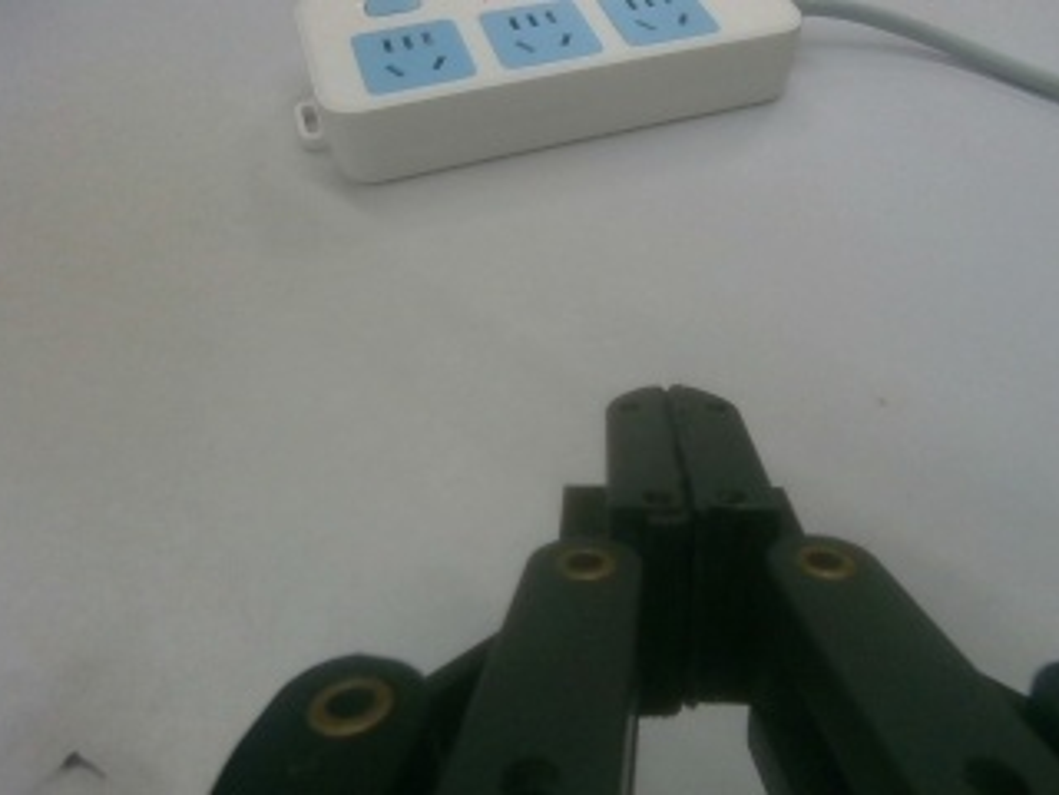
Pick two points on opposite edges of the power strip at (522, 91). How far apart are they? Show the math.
Physical span ≈ 15.9 cm
Edges: (316, 91), (779, 91)
Span in pixels = 779 - 316 = 463 px
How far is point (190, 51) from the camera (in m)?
0.275
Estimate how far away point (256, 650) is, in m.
0.156
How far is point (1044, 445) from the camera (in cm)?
19.3
